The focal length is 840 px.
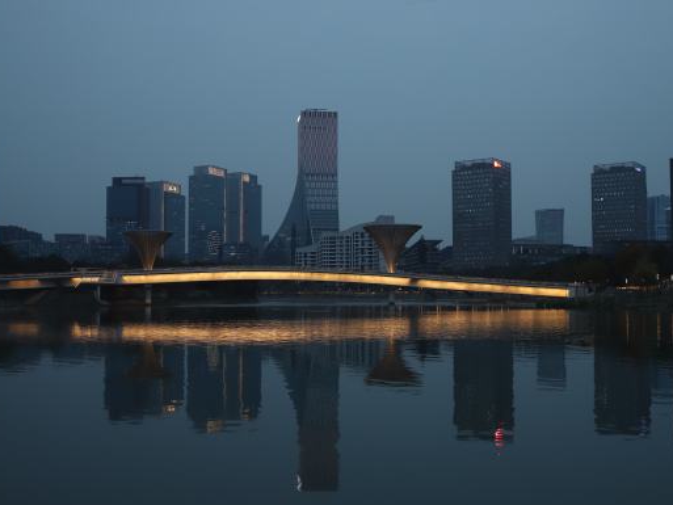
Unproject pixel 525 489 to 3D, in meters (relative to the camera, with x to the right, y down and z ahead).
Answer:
(2.63, 3.31, 11.62)

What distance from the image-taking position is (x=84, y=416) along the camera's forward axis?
18143mm

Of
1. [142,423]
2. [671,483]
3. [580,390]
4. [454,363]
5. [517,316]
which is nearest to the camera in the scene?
[671,483]

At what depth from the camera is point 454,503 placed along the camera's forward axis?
10984 mm

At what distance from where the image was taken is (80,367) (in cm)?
2863

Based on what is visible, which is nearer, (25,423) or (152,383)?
(25,423)

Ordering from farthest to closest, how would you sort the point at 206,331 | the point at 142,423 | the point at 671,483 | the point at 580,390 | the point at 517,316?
the point at 517,316, the point at 206,331, the point at 580,390, the point at 142,423, the point at 671,483

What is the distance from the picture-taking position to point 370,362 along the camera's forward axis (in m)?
29.9

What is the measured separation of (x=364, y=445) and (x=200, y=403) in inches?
249

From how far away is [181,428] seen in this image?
16561 millimetres

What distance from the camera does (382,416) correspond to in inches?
707

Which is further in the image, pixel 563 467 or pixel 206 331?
pixel 206 331

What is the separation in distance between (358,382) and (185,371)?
19.6ft

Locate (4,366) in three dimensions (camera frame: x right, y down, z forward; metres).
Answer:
(-11.28, 3.89, 29.12)

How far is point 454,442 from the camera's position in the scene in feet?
49.0

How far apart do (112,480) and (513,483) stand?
5810 mm

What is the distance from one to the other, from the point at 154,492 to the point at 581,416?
9643 mm

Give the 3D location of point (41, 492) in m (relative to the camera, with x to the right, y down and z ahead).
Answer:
(-4.06, 3.31, 11.77)

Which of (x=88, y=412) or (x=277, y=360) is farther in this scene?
(x=277, y=360)

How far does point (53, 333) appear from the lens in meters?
49.8

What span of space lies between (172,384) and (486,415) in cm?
933

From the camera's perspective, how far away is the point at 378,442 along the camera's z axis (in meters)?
15.1

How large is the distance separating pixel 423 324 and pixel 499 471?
4760cm
